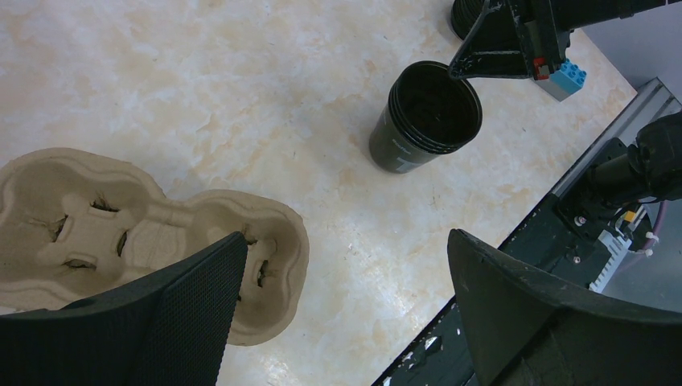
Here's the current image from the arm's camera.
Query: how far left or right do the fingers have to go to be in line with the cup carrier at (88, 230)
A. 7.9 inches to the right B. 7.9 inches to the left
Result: B
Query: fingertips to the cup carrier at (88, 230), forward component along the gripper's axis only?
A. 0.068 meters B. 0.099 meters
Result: A
